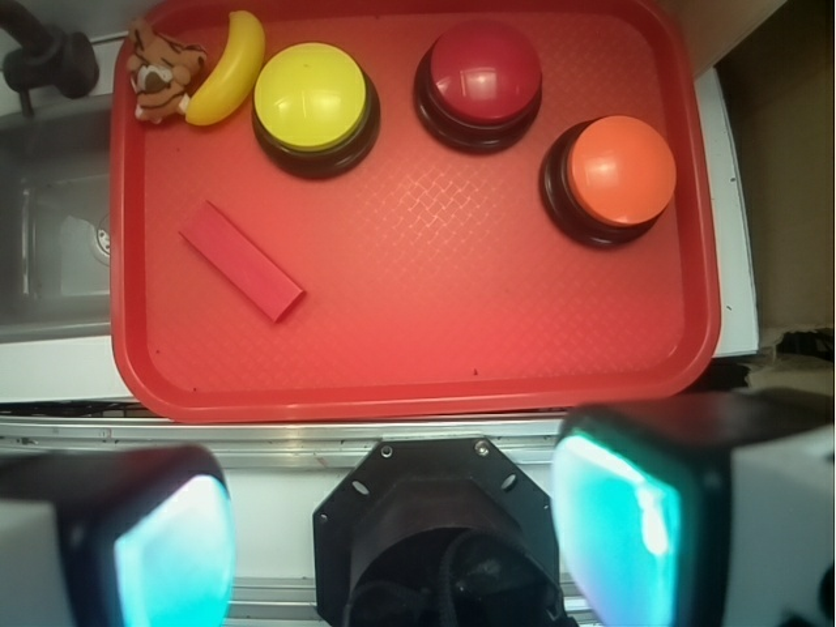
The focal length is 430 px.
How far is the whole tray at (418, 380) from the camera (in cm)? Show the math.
Actual size ≈ 41.3 cm
Edges: (112, 212), (710, 208)
Size in pixels = √((710 - 112)² + (212 - 208)²) = 598 px
Depth = focal length · actual size / size in pixels = 430 · 41.3 / 598 = 29.7 cm
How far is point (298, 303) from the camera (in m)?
0.290
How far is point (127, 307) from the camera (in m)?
0.280
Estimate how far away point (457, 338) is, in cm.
29.0
